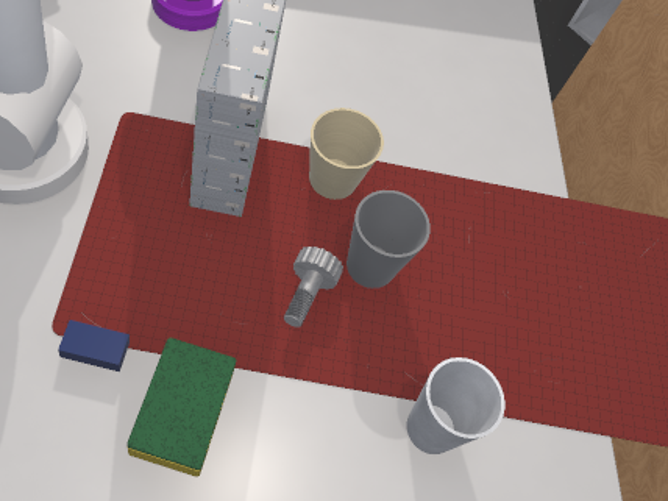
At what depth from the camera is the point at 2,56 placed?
63.2cm

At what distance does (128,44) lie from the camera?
3.004 ft

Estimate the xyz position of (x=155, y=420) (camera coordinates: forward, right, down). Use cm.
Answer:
(68.8, -15.6, 14.7)

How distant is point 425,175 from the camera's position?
907mm

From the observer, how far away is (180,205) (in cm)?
82.7

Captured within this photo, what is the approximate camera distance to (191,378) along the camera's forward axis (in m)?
0.71

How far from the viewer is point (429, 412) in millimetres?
675

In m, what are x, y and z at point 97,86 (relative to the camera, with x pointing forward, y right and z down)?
(0.879, -0.275, -0.190)

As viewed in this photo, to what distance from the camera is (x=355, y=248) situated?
774mm

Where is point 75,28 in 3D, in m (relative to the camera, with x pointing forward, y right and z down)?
(0.912, -0.315, -0.269)

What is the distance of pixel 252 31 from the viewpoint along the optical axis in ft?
2.28

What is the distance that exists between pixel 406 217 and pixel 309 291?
12.3 cm

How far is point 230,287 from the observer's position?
795mm
